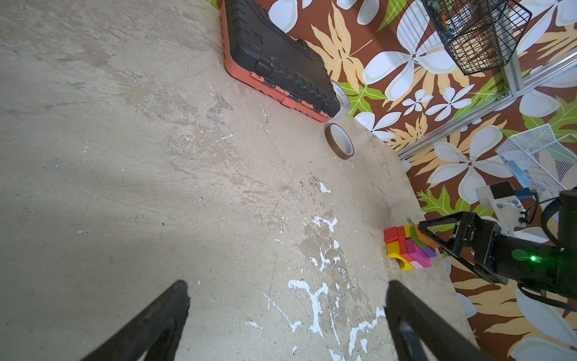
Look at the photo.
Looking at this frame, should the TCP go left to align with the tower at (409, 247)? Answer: No.
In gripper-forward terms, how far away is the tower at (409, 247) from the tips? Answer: Approximately 23.8 cm.
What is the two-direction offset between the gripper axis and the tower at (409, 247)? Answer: Right by 24.7 cm, down by 20.8 cm.
